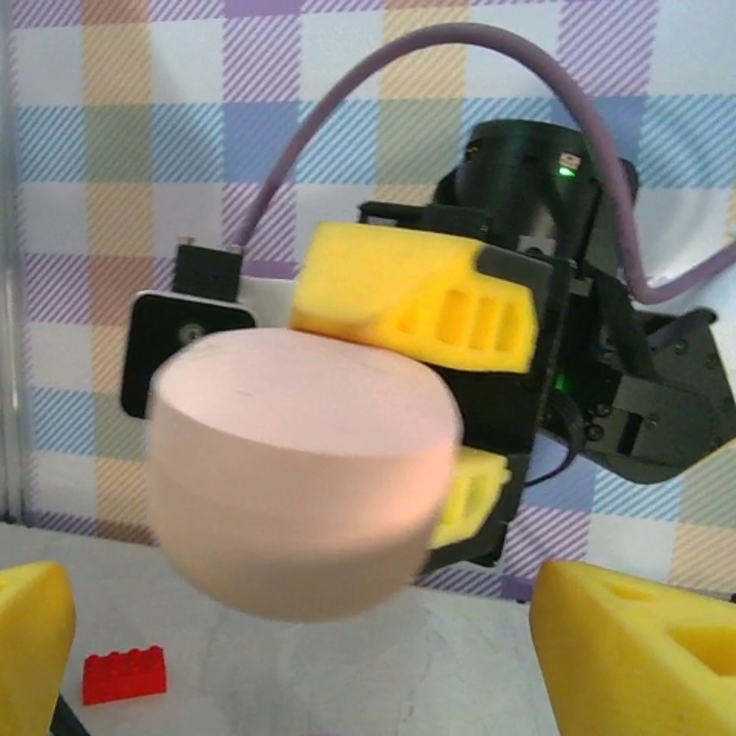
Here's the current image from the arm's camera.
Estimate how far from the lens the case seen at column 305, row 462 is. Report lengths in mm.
I'd say 63 mm.
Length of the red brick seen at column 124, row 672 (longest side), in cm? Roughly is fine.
It comes to about 6 cm.
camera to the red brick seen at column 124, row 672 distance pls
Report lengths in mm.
The camera is 472 mm from the red brick seen at column 124, row 672.
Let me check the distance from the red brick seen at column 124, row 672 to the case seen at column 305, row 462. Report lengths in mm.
About 489 mm, straight-line.
